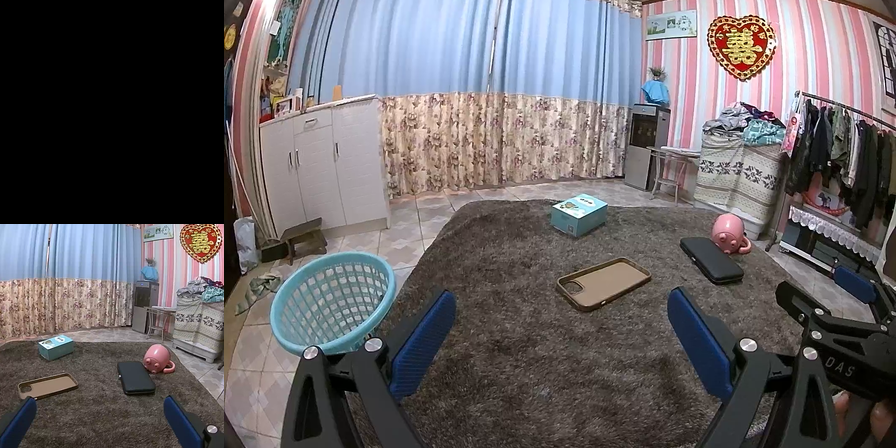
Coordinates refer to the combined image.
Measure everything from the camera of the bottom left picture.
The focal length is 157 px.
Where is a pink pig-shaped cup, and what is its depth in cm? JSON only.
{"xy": [158, 359], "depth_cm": 43.7}
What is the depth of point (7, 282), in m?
1.878
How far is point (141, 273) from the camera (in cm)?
292.8
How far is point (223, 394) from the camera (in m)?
1.110
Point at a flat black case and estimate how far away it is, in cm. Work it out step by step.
Location: (135, 378)
Endpoints: (118, 379), (150, 377)
Apparent size = sqrt((150 - 118)^2 + (379 - 377)^2) = 32 px
True size: about 8.5 cm
Distance from the camera = focal length * true size / apparent size = 157 * 8.5 / 32 = 41.7 cm
